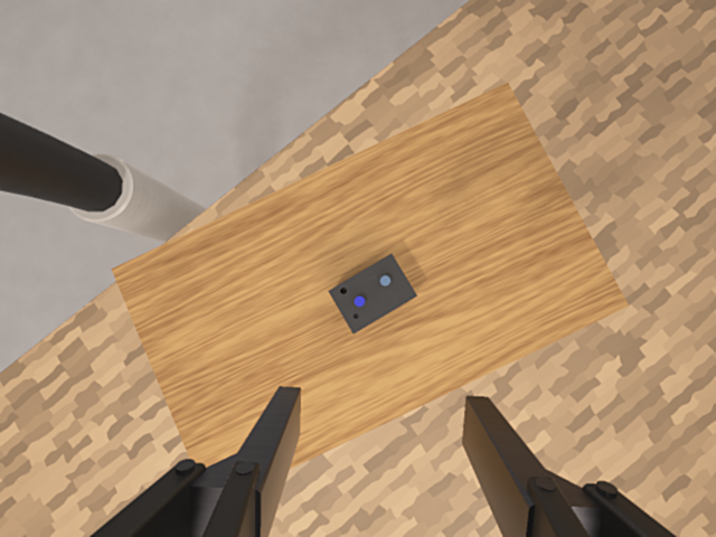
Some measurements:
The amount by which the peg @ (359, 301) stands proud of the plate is 1.0 cm.
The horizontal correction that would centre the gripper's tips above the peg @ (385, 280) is 6.8 cm.
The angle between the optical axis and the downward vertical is 5 deg.
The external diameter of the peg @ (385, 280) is 1.1 cm.
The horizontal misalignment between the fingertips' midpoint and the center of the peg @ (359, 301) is 4.6 cm.
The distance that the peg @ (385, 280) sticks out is 0.9 cm.
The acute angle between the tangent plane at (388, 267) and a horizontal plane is 0 deg.
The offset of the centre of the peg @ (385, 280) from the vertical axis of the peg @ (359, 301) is 3.7 cm.
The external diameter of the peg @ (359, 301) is 1.1 cm.
